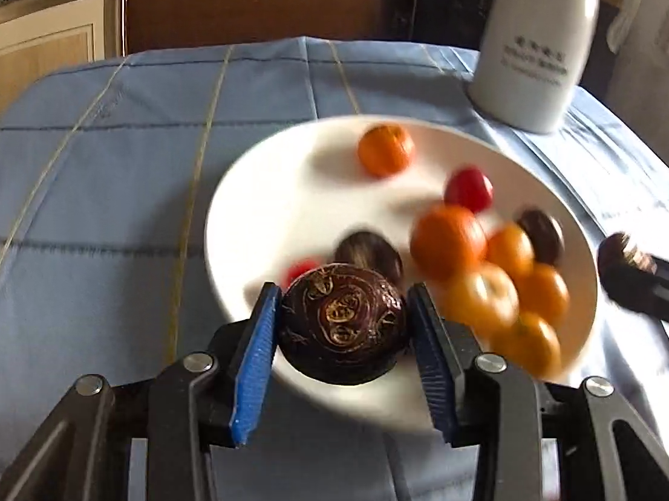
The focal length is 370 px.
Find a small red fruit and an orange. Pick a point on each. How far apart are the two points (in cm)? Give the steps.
Small red fruit: pixel (470, 189), depth ≈ 25.5 cm
Orange: pixel (447, 241), depth ≈ 20.2 cm
Offset across the image ≈ 4.5 cm
Depth offset = 25.5 − 20.2 = 5.3 cm
Distance = √(offset across the image² + depth offset²) = √(4.5² + 5.3²) = 7.0 cm
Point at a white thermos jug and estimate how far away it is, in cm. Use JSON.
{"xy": [541, 23], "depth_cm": 34.7}
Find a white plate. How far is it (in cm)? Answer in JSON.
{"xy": [286, 203], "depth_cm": 26.1}
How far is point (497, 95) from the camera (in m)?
0.425
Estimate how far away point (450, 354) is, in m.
0.077
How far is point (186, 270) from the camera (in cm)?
21.9
